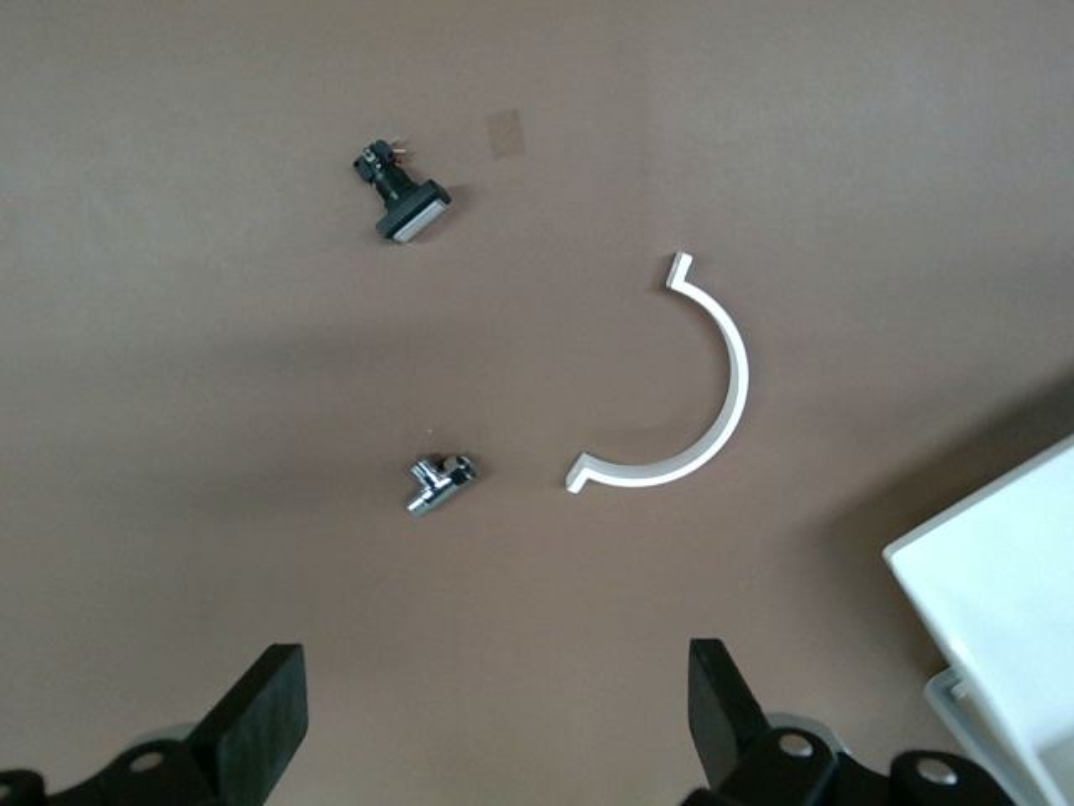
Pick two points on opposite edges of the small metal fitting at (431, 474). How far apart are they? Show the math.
True size ≈ 3.3 cm
Opposite edges: (422, 460), (447, 496)
Size in pixels = sqrt((447 - 422)^2 + (496 - 460)^2) = 44 px
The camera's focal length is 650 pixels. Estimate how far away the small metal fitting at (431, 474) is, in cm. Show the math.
Distance = focal length * true size / size in pixels = 650 * 3.3 / 44 = 48.8 cm
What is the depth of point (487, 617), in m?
0.549
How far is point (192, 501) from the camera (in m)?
0.524
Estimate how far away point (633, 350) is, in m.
0.485
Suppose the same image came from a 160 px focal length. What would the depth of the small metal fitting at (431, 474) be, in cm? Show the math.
Distance = focal length * true size / size in pixels = 160 * 3.3 / 44 = 12.0 cm
